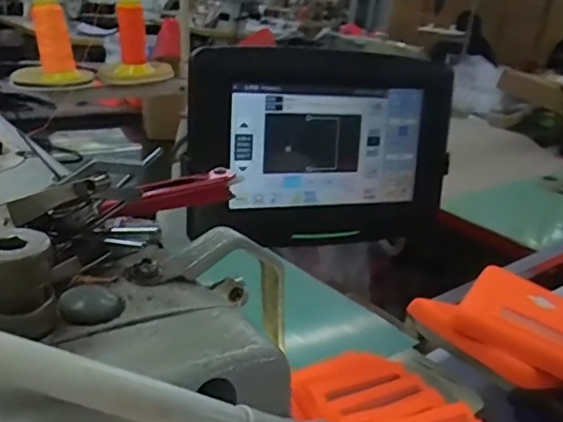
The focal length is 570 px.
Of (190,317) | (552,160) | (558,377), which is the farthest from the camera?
(552,160)

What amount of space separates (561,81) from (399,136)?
1944 millimetres

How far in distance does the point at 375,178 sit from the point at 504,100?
5.711ft

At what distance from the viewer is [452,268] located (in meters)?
1.170

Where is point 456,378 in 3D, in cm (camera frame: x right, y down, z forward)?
(22.3, 21.4, 73.9)

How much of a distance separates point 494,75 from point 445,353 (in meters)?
1.454

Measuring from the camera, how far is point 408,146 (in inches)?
16.86

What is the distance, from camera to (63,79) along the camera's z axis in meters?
0.820

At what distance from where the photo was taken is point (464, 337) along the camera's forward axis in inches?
26.17

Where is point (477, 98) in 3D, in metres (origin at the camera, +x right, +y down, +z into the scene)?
(0.671, -0.385, 1.981)

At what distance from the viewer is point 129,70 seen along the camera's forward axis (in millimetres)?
940

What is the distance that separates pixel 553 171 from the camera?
183.8cm

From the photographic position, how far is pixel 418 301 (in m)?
0.718

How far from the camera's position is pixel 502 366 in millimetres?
641

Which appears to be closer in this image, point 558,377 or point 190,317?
point 190,317

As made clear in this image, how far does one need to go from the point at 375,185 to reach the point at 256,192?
0.091 metres

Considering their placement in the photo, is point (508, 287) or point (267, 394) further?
point (508, 287)

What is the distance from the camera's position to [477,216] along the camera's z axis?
2.129 metres

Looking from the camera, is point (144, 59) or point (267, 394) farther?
point (144, 59)

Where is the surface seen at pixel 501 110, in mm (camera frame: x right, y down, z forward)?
(758, -347, 1998)

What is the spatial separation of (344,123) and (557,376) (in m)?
0.418

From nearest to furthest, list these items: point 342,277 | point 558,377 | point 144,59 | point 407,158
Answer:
point 407,158, point 558,377, point 144,59, point 342,277

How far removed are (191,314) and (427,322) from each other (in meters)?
0.621
